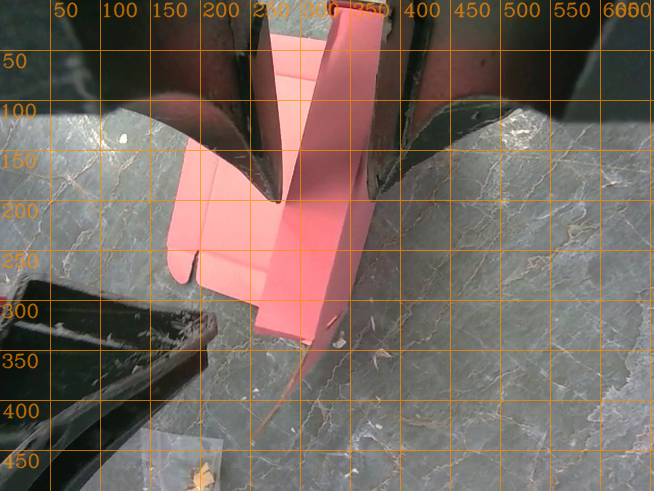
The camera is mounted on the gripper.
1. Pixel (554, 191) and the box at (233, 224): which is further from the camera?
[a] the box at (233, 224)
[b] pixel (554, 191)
a
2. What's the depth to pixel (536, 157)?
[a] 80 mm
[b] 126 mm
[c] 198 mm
c
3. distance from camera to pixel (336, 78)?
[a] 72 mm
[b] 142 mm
b
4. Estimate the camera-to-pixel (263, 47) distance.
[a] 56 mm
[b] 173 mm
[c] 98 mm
c
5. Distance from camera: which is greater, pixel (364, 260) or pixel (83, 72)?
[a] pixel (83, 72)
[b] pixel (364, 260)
b
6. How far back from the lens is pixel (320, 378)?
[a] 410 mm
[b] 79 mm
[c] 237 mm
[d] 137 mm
c
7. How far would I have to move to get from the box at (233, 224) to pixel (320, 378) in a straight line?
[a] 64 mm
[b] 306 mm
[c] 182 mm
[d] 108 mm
d
